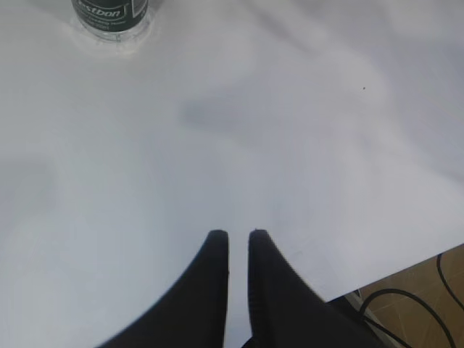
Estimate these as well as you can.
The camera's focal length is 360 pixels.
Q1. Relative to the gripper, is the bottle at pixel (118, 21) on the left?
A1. yes

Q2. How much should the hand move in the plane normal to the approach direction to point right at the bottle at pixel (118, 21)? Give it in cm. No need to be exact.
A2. 9cm left / 7cm up.

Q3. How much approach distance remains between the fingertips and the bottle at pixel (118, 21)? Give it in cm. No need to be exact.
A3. About 19cm.

